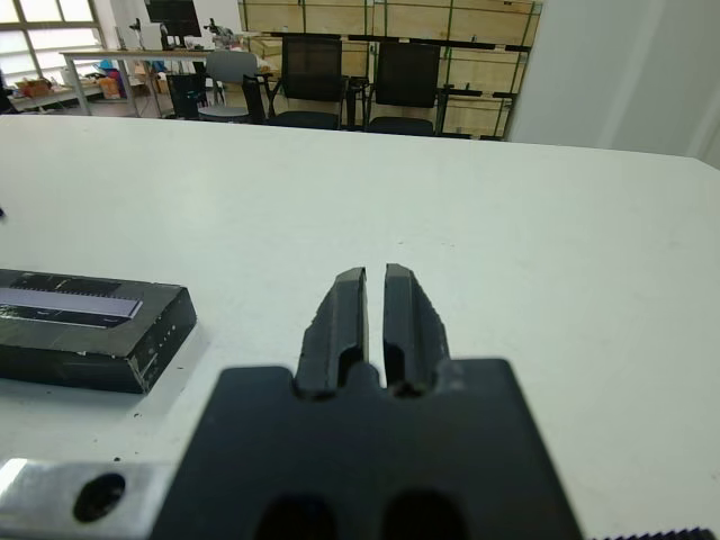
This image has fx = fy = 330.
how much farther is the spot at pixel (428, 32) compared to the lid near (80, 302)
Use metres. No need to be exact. Looks like 1.98 m.
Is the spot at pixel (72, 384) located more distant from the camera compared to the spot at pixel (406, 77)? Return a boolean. False
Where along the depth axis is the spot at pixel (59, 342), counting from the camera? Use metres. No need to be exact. About 0.15 m from the camera.
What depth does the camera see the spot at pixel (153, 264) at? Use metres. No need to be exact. Around 0.25 m.
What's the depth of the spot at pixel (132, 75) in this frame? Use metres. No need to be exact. Roughly 3.04 m from the viewpoint.
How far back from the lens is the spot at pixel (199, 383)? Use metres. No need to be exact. I'd estimate 0.17 m.
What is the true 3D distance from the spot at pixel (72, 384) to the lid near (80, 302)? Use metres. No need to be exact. 0.04 m
